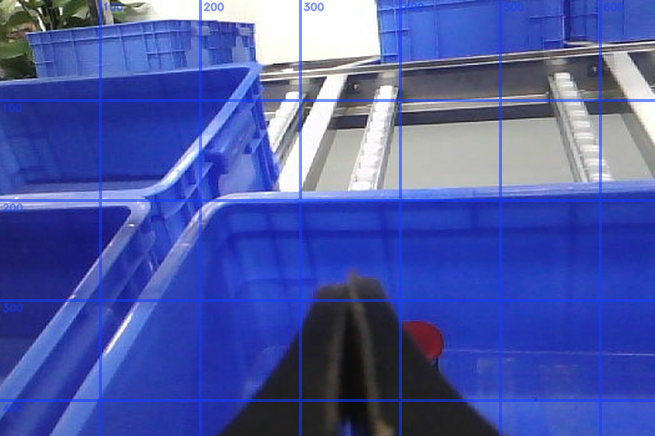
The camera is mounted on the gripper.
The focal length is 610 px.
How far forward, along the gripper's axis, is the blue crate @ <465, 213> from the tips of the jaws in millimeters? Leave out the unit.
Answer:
307
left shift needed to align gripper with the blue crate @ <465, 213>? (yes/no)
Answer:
No
